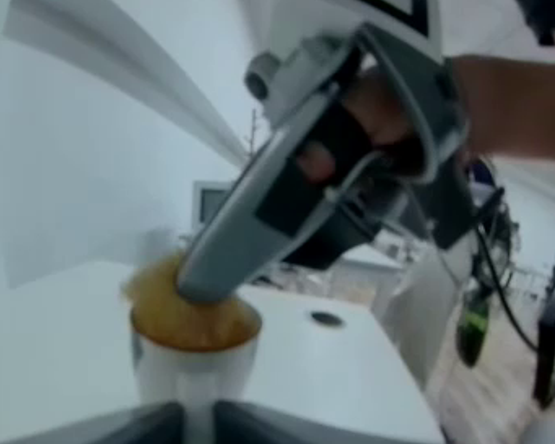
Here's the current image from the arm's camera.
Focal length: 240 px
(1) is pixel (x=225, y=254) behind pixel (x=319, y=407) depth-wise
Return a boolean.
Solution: False
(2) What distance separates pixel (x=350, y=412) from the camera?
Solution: ~17.7 cm
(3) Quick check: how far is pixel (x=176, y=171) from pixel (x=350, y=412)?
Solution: ~135.6 cm
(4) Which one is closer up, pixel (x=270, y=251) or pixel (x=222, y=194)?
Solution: Pixel (x=270, y=251)
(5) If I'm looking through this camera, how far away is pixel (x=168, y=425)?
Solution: ~7.1 cm
